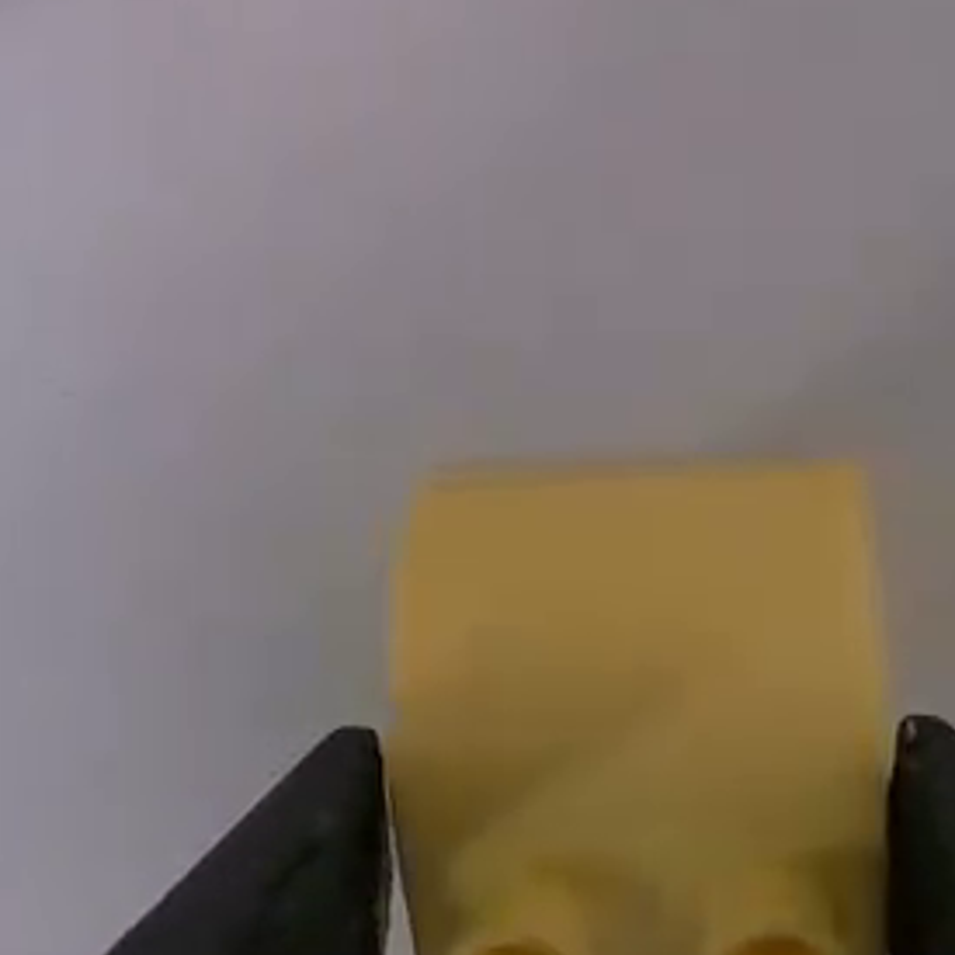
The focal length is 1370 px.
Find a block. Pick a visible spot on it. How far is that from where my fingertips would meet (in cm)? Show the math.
Where the fingertips would meet: pixel (646, 799), depth ~ 9.5 cm
Block: pixel (637, 751), depth ~ 8.2 cm
Ahead = object depth - fingertip depth = 8.2 - 9.5 = -1.3 cm
Right of the fingertips ~ -0.1 cm
Down from the fingertips ~ -0.8 cm
Straight-line distance = sqrt(ahead**2 + right**2 + down**2) = sqrt((-1.3)**2 + (-0.1)**2 + (-0.8)**2) = 1.5 cm
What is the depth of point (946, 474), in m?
0.098
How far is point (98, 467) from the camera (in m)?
0.100
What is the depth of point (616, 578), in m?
0.086
